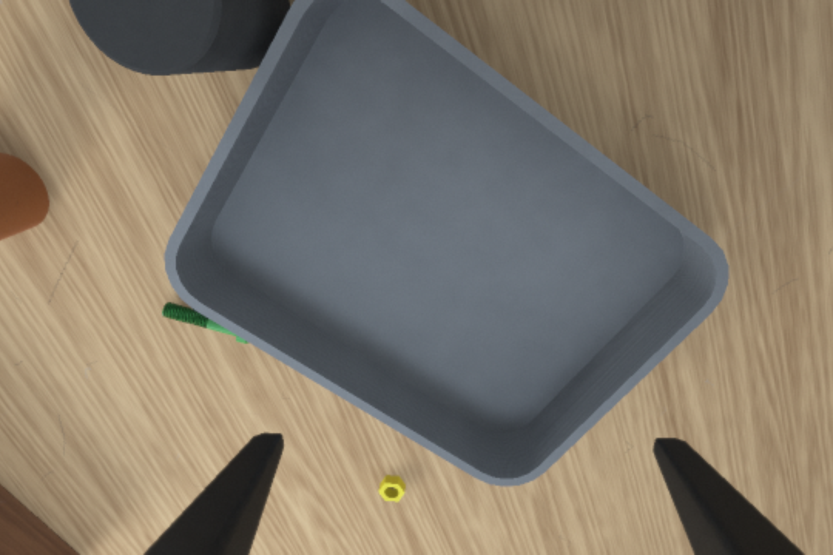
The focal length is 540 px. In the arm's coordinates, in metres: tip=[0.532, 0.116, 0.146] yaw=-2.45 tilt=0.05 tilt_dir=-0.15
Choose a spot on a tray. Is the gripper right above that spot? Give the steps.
Tray: pixel (435, 242)
Where the gripper would land: (467, 279)
Gap right in the picture ≈ -0.011 m
Gap up in the picture ≈ 0.013 m
Picture right, in the arm's axes = (cos(yaw), sin(yaw)) = (cos(-2.45), sin(-2.45)) = (-0.770, -0.638)
Picture up, in the arm's axes = (-sin(yaw), cos(yaw)) = (0.638, -0.770)
Move = gap right × picture right + gap up × picture up = -0.011 × (-0.770, -0.638) + 0.013 × (0.638, -0.770) = (0.017, -0.003) m
Target = tip + move = (0.532, 0.116) + (0.017, -0.003) = (0.549, 0.113) m
Length of the move = √(0.017² + (-0.003)²) = 0.017 m
Lined up (within 0.02 m)? 0.017 < 0.02, so yes
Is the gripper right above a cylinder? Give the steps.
Cylinder: pixel (182, 33)
Where the gripper would land: (467, 279)
Gap right in the picture ≈ -0.063 m
Gap up in the picture ≈ 0.077 m
Picture right, in the arm's axes = (cos(yaw), sin(yaw)) = (cos(-2.45), sin(-2.45)) = (-0.770, -0.638)
Picture up, in the arm's axes = (-sin(yaw), cos(yaw)) = (0.638, -0.770)
Move = gap right × picture right + gap up × picture up = -0.063 × (-0.770, -0.638) + 0.077 × (0.638, -0.770) = (0.098, -0.019) m
Target = tip + move = (0.532, 0.116) + (0.098, -0.019) = (0.630, 0.097) m
Length of the move = √(0.098² + (-0.019)²) = 0.100 m
Lined up (within 0.02 m)? 0.100 ≥ 0.02, so no
